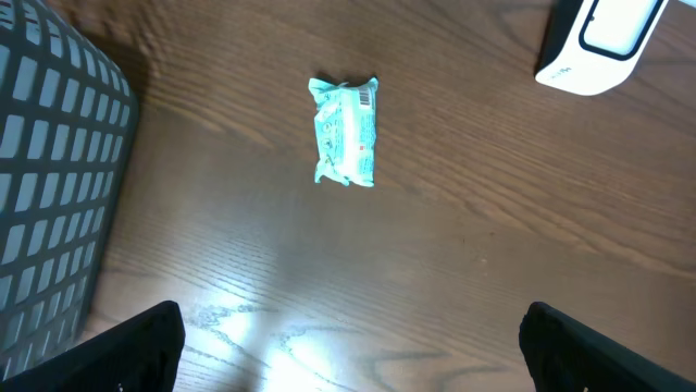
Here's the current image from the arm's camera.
Along the gripper's pointing direction, the white barcode scanner lies ahead of the fingertips by 34.1 centimetres.
The side-to-side move that centers the gripper on the white barcode scanner is 27.5 centimetres to the right.
Measured along the approach axis, the fingertips are short of the teal snack packet by 30.8 centimetres.
